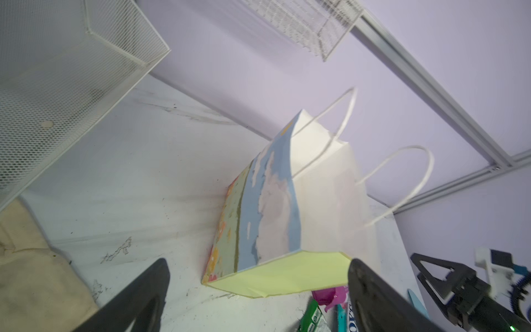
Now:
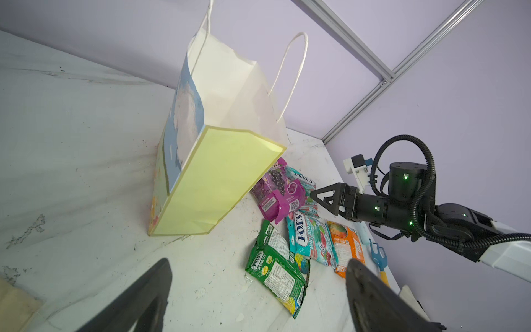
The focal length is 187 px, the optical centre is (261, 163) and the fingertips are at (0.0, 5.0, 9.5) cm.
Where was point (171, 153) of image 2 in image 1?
[248, 232]
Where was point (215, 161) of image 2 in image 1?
[294, 268]
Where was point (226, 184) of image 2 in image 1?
[292, 279]
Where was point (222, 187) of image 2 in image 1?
[287, 280]
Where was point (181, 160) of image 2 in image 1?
[260, 255]
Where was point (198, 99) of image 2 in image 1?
[296, 208]
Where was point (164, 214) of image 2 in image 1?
[224, 279]
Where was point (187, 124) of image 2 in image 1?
[277, 225]
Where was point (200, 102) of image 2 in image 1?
[297, 212]
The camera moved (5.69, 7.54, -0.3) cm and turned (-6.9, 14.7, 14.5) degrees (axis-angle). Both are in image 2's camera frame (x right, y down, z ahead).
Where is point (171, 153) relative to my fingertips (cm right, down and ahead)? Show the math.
In image 1: (248, 232)
Lens distortion: small, but non-square pixels can throw off triangulation
Depth by eye: about 24.3 cm
Right of the camera = (x - centre x) * depth / focal length = (171 - 261) * 24.3 / 187 = -11.7 cm
Down from the camera = (y - centre y) * depth / focal length = (153 - 163) * 24.3 / 187 = -1.3 cm
Offset = (right, down, depth) - fingertips = (-11.7, -1.3, 24.3) - (0.0, 5.0, 9.5) = (-11.7, -6.3, 14.8) cm
Between the fingers? no
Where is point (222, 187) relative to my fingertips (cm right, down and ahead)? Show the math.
In image 1: (287, 280)
Lens distortion: small, but non-square pixels can throw off triangulation
Depth by eye: about 26.4 cm
Right of the camera: about -5.5 cm
Down from the camera: about 3.2 cm
Offset = (right, down, depth) - fingertips = (-5.5, 3.2, 26.4) - (0.0, 5.0, 9.5) = (-5.5, -1.8, 16.9) cm
Between the fingers? no
